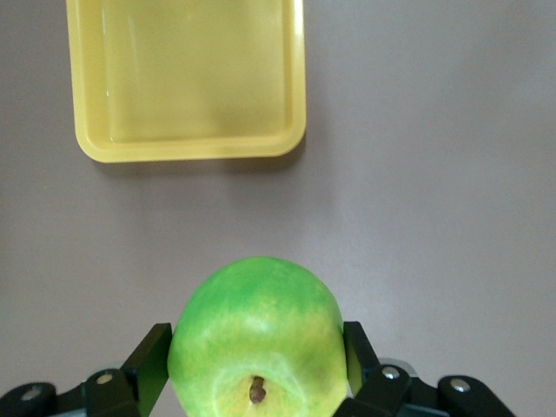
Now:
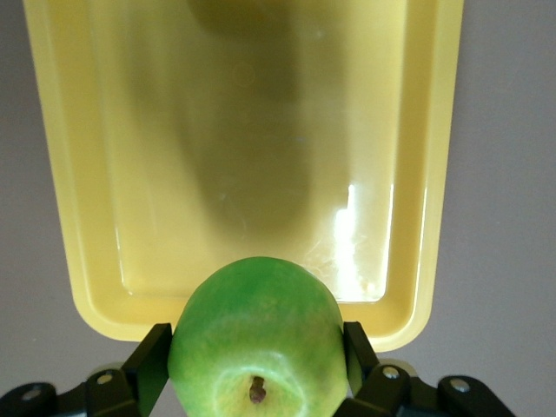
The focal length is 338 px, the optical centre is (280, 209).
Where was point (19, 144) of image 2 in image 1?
[50, 46]
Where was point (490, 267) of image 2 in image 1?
[353, 105]
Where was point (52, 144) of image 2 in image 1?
[71, 29]
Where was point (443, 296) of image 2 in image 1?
[324, 129]
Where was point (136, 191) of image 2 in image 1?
[122, 69]
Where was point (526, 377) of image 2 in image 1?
[390, 188]
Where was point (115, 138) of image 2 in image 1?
[110, 36]
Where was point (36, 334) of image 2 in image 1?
[47, 182]
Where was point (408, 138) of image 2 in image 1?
[286, 17]
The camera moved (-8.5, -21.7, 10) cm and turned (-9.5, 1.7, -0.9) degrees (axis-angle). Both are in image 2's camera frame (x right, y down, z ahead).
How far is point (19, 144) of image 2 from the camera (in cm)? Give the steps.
Match in image 1: (50, 46)
Lens distortion: small
With the camera's turn undone = (50, 46) rotated by (9.5, -1.7, 0.9) degrees = (13, -39)
Shift in y = -39 - 144 = -183 px
Pixels from centre = -39 - 209 = -248 px
Depth = (focal length · move down - pixels from centre · move ahead) / shift = (338 · (-21.7) - (-248) · 10) / (-183) = (-7334.6 - (-2480)) / (-183) = -4854.6 / (-183) = 26.5 cm
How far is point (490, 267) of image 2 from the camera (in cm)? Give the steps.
Match in image 1: (353, 105)
Lens distortion: small
With the camera's turn undone = (353, 105) rotated by (9.5, -1.7, 0.9) degrees = (349, 42)
Shift in y = 42 - 267 = -225 px
Pixels from centre = 42 - 209 = -167 px
Depth = (focal length · move down - pixels from centre · move ahead) / shift = (338 · (-21.7) - (-167) · 10) / (-225) = (-7334.6 - (-1670)) / (-225) = -5664.6 / (-225) = 25.2 cm
